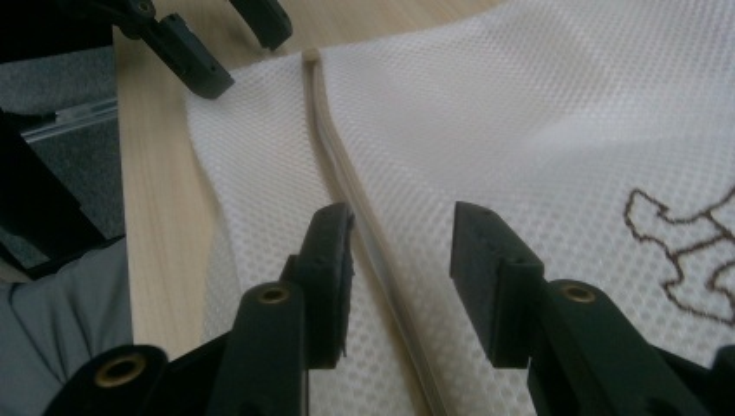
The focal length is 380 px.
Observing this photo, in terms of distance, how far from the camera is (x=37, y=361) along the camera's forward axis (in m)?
0.20

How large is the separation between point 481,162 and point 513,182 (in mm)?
19

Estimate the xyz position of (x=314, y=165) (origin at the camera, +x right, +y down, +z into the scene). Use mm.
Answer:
(-26, -21, 188)

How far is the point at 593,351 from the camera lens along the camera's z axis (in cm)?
5.2

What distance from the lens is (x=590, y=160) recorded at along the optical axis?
0.566 ft

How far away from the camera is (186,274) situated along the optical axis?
168mm

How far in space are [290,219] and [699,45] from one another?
0.24m

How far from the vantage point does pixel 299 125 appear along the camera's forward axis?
20.3 centimetres

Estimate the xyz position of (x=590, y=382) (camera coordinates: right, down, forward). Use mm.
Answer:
(29, 23, 49)

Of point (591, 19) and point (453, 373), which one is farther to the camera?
point (591, 19)

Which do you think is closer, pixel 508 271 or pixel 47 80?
pixel 508 271

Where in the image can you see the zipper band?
[342, 174]

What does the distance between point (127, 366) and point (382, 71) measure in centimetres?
20.2

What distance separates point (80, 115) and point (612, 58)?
4.572ft

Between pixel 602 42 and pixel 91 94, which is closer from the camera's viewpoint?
pixel 602 42

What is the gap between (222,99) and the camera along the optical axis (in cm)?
21.5

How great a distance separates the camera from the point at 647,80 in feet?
0.67

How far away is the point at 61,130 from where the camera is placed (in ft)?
3.65
